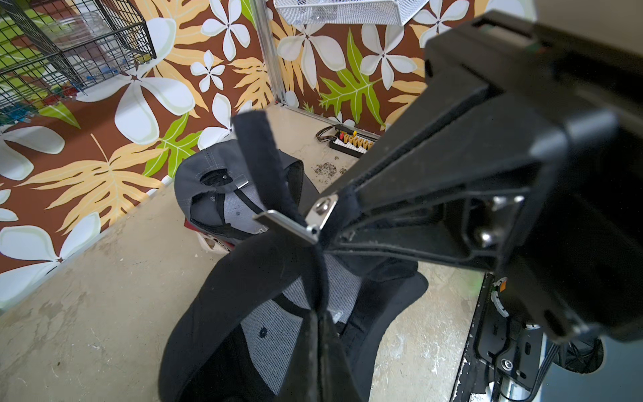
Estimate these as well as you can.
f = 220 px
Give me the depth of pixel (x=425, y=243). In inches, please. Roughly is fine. 4 inches
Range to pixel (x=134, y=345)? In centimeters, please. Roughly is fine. 37 centimeters
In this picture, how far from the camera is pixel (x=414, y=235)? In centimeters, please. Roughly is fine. 9 centimeters
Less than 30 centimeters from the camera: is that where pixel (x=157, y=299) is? no
